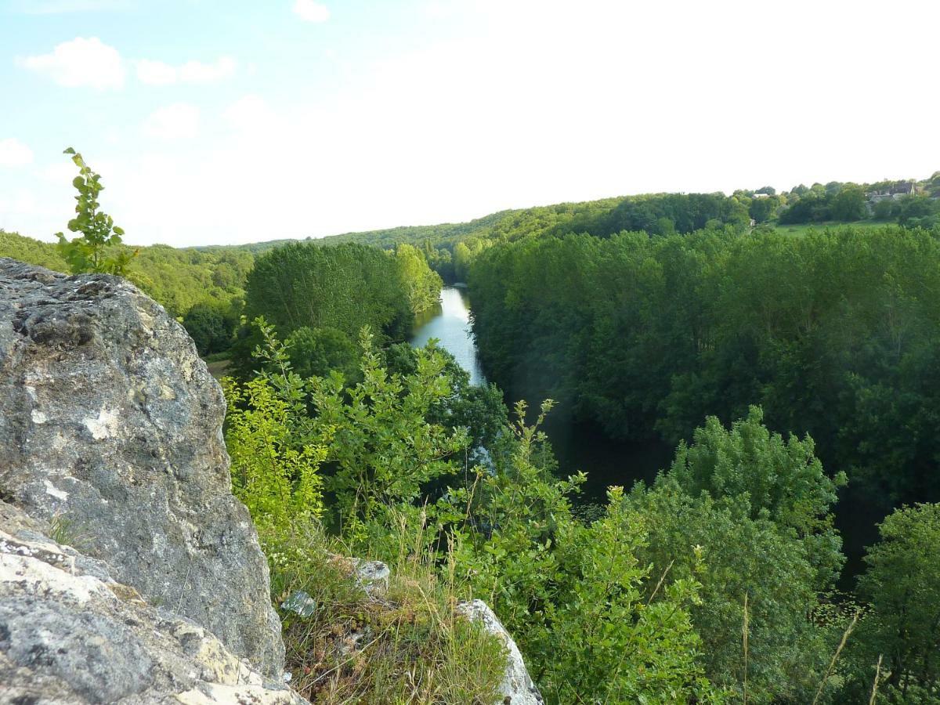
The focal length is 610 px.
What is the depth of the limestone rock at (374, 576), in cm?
409.4
